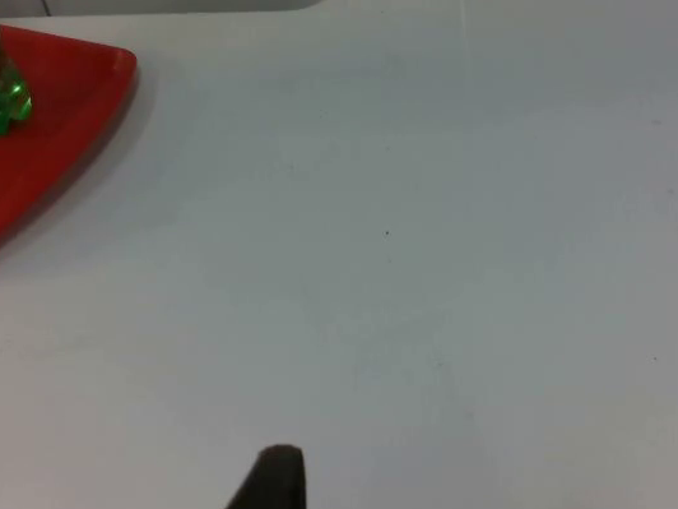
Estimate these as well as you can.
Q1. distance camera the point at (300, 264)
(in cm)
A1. 52.0 cm

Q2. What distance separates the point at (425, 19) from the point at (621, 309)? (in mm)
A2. 348 mm

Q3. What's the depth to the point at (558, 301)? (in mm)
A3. 489 mm

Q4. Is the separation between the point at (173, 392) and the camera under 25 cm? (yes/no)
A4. no

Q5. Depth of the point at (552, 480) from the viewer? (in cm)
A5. 40.9 cm

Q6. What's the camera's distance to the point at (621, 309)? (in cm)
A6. 48.4 cm

